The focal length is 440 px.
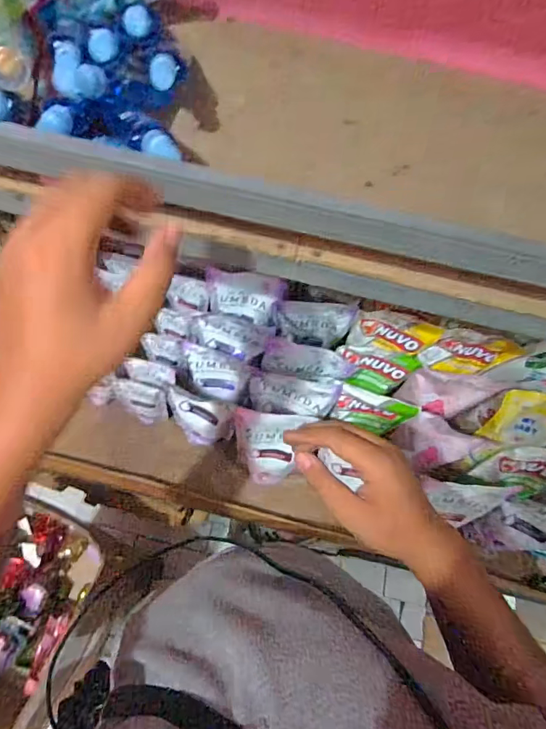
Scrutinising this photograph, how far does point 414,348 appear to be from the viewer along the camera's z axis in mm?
724

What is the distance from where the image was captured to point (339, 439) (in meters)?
0.379

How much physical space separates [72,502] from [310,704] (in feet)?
3.164

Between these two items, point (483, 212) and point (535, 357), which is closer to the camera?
point (483, 212)

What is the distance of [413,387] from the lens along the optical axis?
0.742m

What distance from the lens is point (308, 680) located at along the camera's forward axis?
0.264m

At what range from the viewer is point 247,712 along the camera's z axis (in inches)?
10.16

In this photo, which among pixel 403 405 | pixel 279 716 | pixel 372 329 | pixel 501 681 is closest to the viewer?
pixel 279 716

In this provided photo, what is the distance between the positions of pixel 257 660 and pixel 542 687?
0.223m

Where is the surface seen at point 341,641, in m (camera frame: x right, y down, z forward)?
(0.045, 0.186, 0.289)

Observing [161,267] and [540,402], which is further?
[540,402]

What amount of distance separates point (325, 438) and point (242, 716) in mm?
206

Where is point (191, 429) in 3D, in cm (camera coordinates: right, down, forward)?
(-13.9, 11.0, 71.6)

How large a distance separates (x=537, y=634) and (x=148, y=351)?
1.562 meters

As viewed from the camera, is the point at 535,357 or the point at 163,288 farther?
the point at 535,357

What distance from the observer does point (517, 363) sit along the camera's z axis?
75.9 cm

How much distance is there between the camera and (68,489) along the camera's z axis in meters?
1.051

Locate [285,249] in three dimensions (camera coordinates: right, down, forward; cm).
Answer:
(1.0, -10.8, 42.3)

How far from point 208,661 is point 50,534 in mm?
702

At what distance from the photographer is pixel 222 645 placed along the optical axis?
1.087 feet

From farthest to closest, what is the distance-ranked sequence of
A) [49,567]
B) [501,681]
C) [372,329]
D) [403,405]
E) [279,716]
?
[49,567], [372,329], [403,405], [501,681], [279,716]

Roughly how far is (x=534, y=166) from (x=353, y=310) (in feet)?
0.961

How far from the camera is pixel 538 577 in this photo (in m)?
0.736
